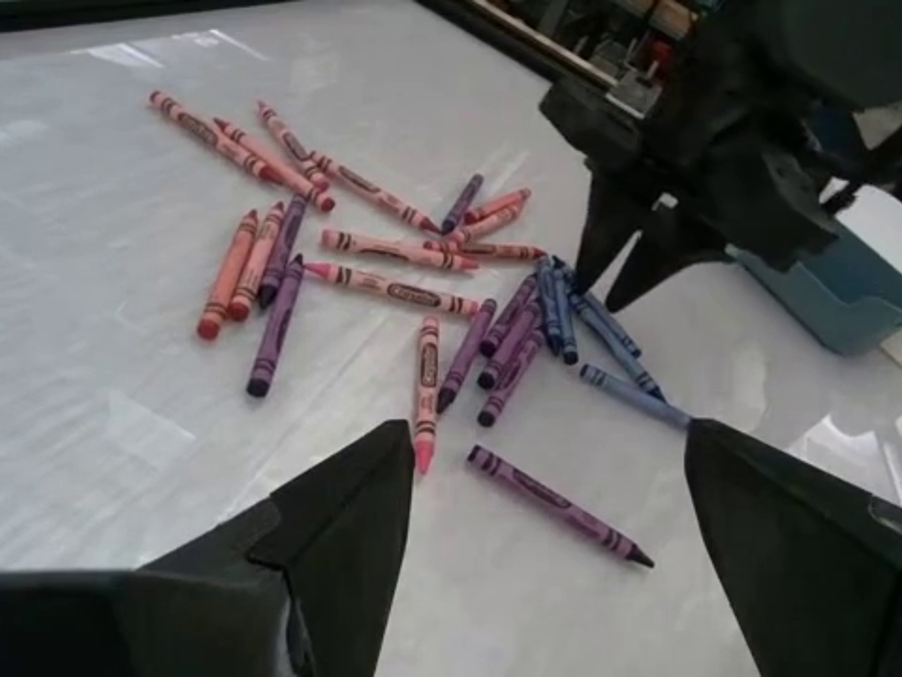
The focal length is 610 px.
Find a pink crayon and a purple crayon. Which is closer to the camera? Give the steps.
Pink crayon: at (341, 241), depth: about 29.5 cm
Purple crayon: at (485, 461), depth: about 24.1 cm
Comparison: 24.1 < 29.5
Closer to the camera: purple crayon
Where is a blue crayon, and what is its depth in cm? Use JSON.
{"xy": [594, 377], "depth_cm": 31.2}
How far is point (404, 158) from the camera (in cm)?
39.4
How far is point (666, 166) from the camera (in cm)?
29.6
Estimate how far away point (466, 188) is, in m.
0.39
